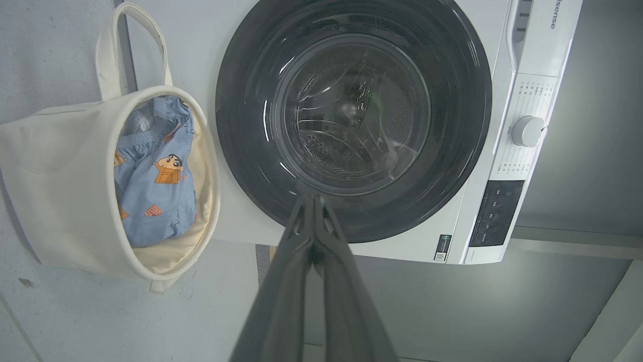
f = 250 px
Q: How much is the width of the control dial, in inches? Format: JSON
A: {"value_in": 2.4}
